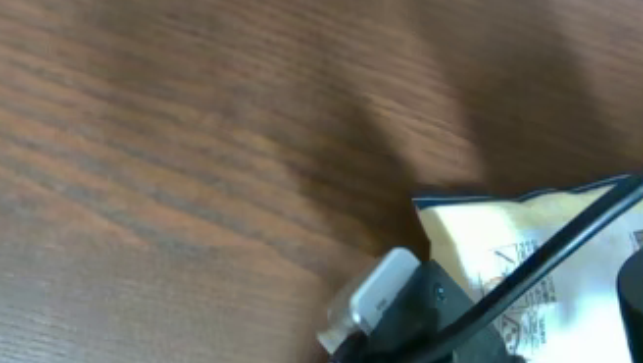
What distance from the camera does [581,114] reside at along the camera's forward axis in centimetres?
36.7

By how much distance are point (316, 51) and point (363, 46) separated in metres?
0.03

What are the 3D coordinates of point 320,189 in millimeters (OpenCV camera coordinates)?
(-2, 4, 317)

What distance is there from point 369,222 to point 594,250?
0.342 feet

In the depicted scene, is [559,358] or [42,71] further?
[559,358]

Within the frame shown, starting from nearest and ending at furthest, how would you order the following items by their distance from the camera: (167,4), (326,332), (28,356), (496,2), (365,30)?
(326,332) < (28,356) < (167,4) < (365,30) < (496,2)

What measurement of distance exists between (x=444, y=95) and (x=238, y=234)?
129mm

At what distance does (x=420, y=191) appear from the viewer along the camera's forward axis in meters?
0.33

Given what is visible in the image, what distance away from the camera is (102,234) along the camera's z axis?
282 mm

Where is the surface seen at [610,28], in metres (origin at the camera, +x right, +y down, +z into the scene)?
(0.156, -0.083, 0.377)

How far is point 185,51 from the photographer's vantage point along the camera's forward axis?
300mm

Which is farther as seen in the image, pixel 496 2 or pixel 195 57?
pixel 496 2

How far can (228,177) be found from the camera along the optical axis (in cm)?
30.3

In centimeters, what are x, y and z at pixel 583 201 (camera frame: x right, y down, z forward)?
(12.4, 1.0, 32.4)

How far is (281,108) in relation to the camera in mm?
313

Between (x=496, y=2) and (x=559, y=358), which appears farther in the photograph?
(x=496, y=2)

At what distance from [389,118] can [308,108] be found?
42mm

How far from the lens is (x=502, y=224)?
1.014ft

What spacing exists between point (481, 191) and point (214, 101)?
14.6 cm

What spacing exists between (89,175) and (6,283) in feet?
0.20

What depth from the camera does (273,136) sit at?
0.31 meters

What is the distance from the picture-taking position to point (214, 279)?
297 millimetres

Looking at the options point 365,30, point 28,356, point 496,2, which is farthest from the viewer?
point 496,2
